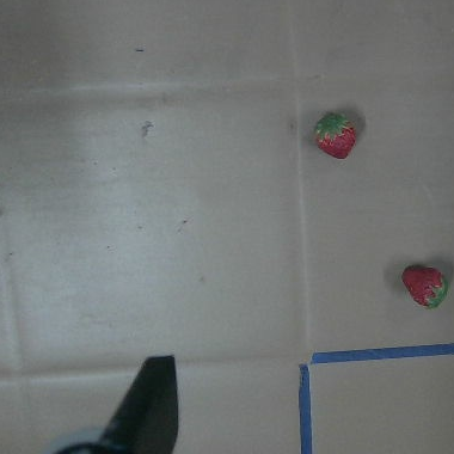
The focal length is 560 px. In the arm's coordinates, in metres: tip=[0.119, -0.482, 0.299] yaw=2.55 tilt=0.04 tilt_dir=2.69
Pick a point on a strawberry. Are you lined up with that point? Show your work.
Strawberry: at (335, 130)
Spot straight below the gripper: (303, 203)
Offset right in the image ≈ 0.025 m
Offset up in the image ≈ 0.060 m
Image right, in the arm's axes = (cos(yaw), sin(yaw)) = (cos(2.55), sin(2.55)) = (-0.830, 0.558)
Image up, in the arm's axes = (-sin(yaw), cos(yaw)) = (-0.558, -0.830)
Move = offset right * image right + offset up * image up = 0.025 * (-0.830, 0.558) + 0.060 * (-0.558, -0.830) = (-0.054, -0.036) m
Target = tip + move = (0.119, -0.482) + (-0.054, -0.036) = (0.065, -0.518) m
Length of the move = sqrt((-0.054)^2 + (-0.036)^2) = 0.065 m
Lined up (within 0.02 m)? 0.065 >= 0.02, so no
